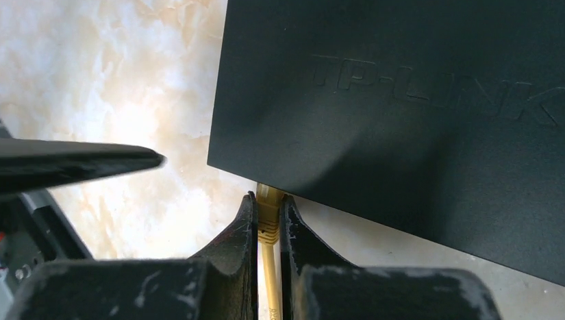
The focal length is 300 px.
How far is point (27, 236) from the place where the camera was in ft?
0.873

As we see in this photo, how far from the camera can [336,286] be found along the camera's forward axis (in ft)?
0.107

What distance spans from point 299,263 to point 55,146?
6.9 cm

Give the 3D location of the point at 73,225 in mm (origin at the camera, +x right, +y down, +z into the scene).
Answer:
(-178, 56, 248)

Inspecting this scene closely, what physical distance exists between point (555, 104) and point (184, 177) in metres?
0.172

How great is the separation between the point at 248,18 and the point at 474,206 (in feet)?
0.344

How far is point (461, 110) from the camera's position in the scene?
90 mm

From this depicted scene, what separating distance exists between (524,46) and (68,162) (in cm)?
12.7

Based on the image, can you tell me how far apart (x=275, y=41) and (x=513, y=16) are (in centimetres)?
7.4

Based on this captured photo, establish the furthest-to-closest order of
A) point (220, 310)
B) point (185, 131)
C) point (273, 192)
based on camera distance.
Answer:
point (185, 131)
point (273, 192)
point (220, 310)

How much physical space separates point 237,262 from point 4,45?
12.87 inches

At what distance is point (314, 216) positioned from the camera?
0.147m

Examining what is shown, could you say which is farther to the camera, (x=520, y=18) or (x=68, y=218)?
(x=68, y=218)

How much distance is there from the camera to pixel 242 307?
5.3 centimetres

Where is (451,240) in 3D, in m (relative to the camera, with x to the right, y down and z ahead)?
(0.058, 0.028, 0.101)

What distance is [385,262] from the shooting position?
13.4cm

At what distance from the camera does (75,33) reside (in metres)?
0.212

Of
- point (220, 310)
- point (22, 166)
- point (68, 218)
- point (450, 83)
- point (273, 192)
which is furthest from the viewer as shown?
point (68, 218)

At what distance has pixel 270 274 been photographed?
0.143 metres

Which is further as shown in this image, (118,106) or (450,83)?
(118,106)

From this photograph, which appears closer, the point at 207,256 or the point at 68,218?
the point at 207,256

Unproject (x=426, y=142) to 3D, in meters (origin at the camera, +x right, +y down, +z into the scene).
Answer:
(0.047, -0.006, 0.096)

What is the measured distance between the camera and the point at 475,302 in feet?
0.105
